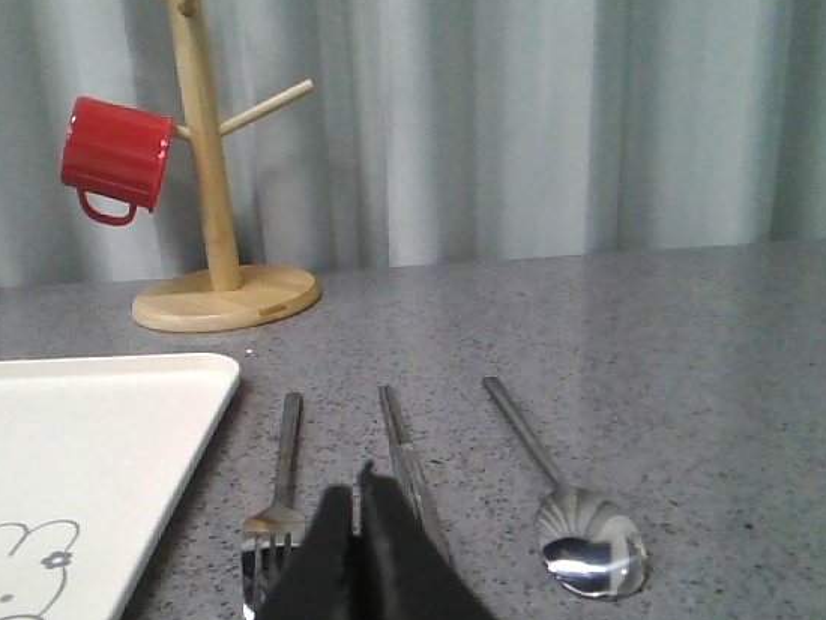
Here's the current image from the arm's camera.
**Scanning the image from left to right, would you reach the spoon seen at (590, 545) before or after the gripper?**
after

**If this picture were projected onto a translucent screen, which side would the tray seen at (30, 479) be on for someone watching from behind it: right or left?**
right

**Which direction in the picture, left or right, would the spoon seen at (590, 545) travel if it were pushed directly away from the gripper?**
right

**Is a small rightward camera yaw a good way to centre the tray seen at (30, 479)?**
no

**Swinging the camera right or left would put the fork seen at (274, 530) farther from the centre of view. Which is it?**
right

